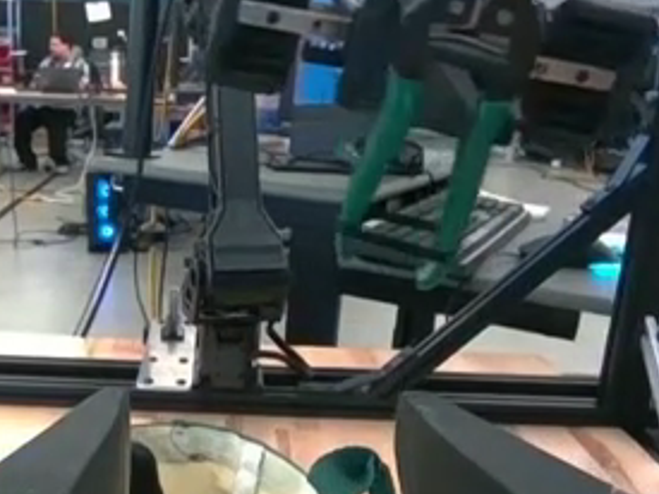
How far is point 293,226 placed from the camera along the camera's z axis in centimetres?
104.5

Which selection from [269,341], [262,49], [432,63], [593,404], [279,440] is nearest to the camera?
[432,63]

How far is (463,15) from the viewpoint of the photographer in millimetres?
318

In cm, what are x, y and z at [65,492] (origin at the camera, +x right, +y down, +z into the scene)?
(-2.5, 2.3, 6.9)

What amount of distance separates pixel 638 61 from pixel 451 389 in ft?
1.483

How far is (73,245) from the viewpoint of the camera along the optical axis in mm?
4027

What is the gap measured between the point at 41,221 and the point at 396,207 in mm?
3739

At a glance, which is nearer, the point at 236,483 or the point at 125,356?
the point at 236,483

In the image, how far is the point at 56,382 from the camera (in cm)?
68.1

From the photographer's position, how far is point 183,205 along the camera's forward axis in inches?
43.98

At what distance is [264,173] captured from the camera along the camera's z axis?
114.1cm

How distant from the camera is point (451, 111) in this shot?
0.297m

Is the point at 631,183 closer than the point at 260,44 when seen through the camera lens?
No

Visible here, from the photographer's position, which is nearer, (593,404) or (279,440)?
(279,440)

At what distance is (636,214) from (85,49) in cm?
473.9

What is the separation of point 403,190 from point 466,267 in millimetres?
232

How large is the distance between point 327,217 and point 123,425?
36.94 inches

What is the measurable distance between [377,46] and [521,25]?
5.6 cm

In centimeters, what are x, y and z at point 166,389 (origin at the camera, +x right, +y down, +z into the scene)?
(-14.8, 12.9, 68.3)

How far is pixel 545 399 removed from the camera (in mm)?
762

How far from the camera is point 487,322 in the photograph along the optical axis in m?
0.733

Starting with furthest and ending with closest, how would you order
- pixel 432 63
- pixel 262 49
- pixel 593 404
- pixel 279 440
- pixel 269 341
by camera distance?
1. pixel 269 341
2. pixel 593 404
3. pixel 279 440
4. pixel 262 49
5. pixel 432 63

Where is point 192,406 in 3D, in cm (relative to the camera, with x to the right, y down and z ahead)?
(-12.5, 14.5, 69.2)
